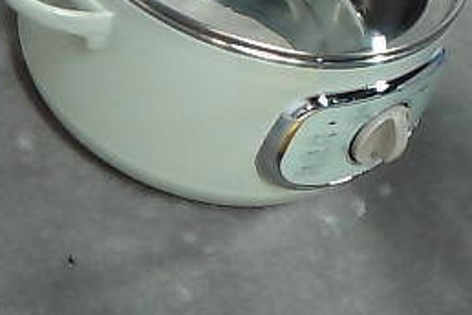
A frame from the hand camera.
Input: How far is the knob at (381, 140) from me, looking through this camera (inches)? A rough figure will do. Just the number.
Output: 17
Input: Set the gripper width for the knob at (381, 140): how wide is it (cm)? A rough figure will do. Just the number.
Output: 4
